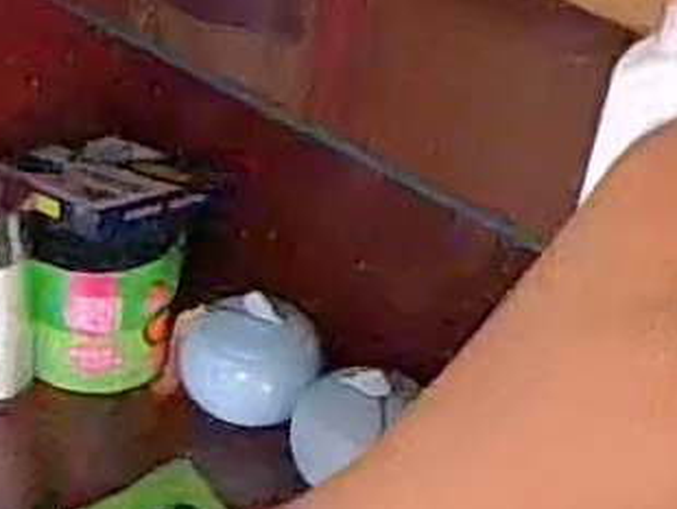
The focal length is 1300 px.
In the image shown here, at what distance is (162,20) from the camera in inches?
35.33

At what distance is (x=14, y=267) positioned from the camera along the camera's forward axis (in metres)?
0.942

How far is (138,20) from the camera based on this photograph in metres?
0.888

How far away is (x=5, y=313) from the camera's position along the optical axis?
0.956m

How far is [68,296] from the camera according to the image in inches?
38.57

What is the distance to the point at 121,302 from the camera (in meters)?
1.005
